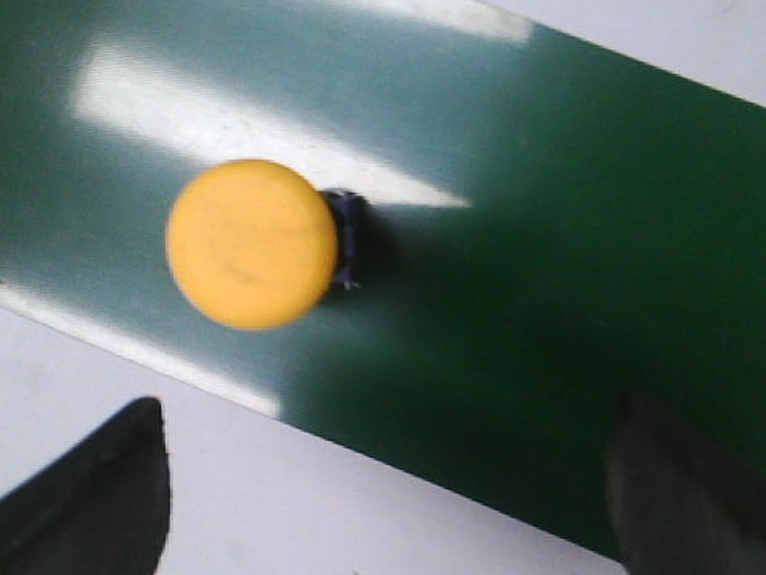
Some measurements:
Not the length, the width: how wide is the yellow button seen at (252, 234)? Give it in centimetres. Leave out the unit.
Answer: 3.5
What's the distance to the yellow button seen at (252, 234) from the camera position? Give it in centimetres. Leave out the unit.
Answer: 15.1
